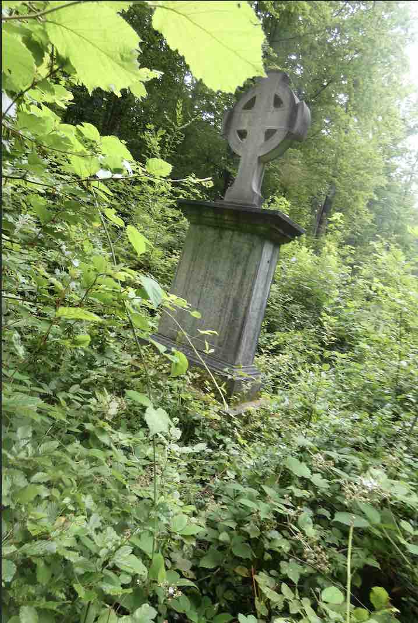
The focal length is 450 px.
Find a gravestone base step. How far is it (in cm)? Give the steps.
Pixel: (228, 372)
Opposite edges: (154, 335), (259, 392)
Apparent span = √((259 − 154)² + (392 − 335)²) = 119 px
Actual span ≈ 71.1 cm
Depth = focal length × actual span / apparent span = 450 × 71.1 / 119 = 268.9 cm
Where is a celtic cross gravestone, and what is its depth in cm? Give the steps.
Pixel: (236, 240)
Opposite edges: (211, 370), (273, 71)
Apparent span = √((273 − 211)² + (370 − 71)²) = 305 px
Actual span ≈ 195.0 cm
Depth = focal length × actual span / apparent span = 450 × 195.0 / 305 = 287.7 cm
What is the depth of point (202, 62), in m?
0.73
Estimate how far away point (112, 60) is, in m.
0.80
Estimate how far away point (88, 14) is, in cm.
76.1
